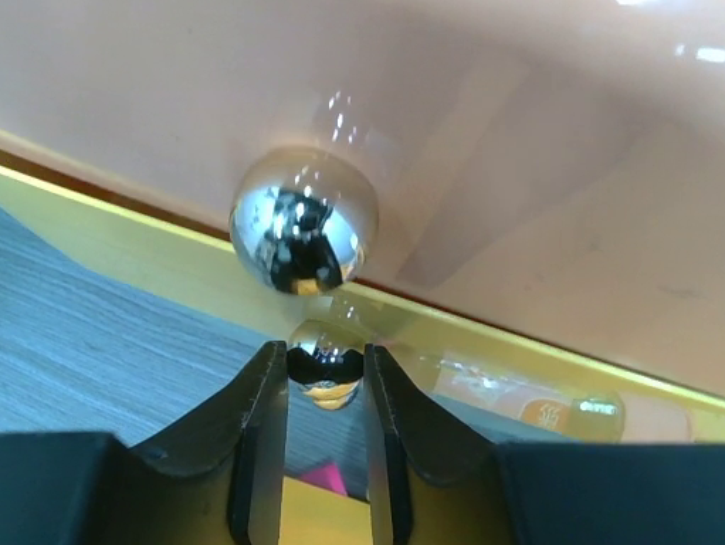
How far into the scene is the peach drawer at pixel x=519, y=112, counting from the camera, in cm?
Around 7.8 centimeters.
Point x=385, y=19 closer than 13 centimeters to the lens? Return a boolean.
true
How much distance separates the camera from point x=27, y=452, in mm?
It's roughly 33 millimeters from the lens.
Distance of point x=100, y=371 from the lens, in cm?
Approximately 28.5 centimeters.
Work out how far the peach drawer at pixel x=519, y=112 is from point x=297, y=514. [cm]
Roughly 21.9 centimeters in a straight line.
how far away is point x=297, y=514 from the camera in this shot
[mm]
Point x=297, y=514 sits about 246 millimeters away.
